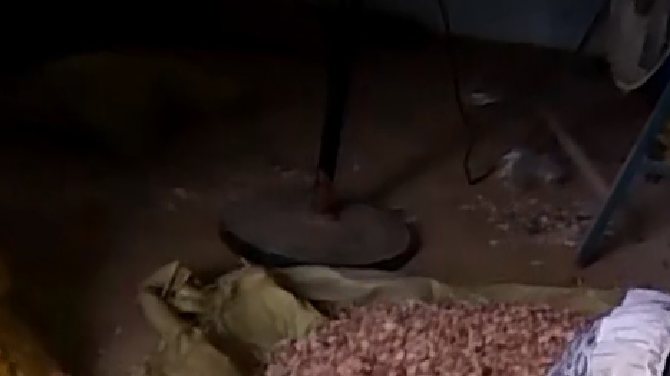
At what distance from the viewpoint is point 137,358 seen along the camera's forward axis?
3.857 ft

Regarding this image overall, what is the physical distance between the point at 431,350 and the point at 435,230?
0.428 meters

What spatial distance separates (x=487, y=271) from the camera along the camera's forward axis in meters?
1.453

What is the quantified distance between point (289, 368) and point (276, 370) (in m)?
0.022

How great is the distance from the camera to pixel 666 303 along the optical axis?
0.488 metres

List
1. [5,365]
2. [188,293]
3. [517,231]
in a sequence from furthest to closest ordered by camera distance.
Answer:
[517,231], [188,293], [5,365]

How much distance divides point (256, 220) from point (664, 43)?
0.768 m

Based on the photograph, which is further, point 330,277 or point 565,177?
point 565,177

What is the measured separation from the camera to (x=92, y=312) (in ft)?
4.326

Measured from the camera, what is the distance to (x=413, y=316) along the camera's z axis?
3.877 feet

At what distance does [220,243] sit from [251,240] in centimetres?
10.6

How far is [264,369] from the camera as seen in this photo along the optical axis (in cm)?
116.3

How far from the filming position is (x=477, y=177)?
1.716m

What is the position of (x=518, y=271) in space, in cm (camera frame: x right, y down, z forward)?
(32.4, 14.8, 147.9)

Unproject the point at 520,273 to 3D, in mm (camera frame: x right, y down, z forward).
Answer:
(327, 151, 1478)

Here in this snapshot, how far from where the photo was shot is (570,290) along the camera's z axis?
4.442ft

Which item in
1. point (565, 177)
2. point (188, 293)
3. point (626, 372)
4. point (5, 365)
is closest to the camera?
point (626, 372)

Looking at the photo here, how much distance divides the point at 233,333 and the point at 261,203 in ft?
1.347

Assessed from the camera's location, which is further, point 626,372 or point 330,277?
point 330,277

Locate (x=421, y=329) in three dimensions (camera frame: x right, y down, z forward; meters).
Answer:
(0.117, 0.192, 1.148)

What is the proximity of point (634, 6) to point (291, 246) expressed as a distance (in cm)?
75.9

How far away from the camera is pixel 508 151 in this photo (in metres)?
1.765

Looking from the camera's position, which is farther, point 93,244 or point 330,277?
point 93,244
